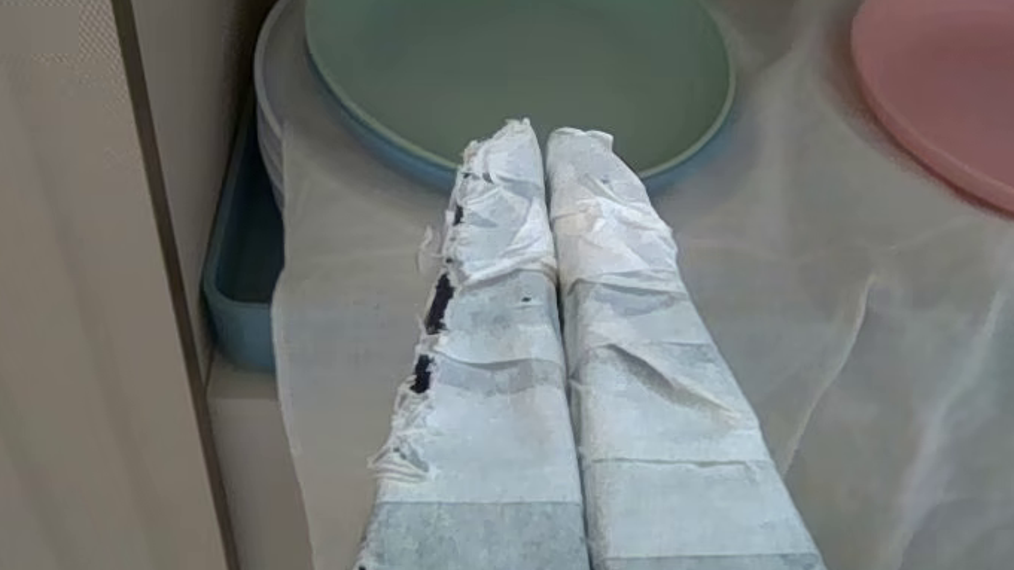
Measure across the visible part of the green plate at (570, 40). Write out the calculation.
Actual size ≈ 19.6 cm
Endpoints: (305, 37), (723, 43)
Apparent size = √((723 - 305)² + (43 - 37)²) = 418 px
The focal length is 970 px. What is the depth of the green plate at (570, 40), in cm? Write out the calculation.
Depth = focal length · actual size / apparent size = 970 · 19.6 / 418 = 45.5 cm
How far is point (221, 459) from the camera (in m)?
0.413
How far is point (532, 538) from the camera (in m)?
0.079
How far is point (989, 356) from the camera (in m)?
0.400
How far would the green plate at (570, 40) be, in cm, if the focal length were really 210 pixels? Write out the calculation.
Depth = focal length · actual size / apparent size = 210 · 19.6 / 418 = 9.8 cm
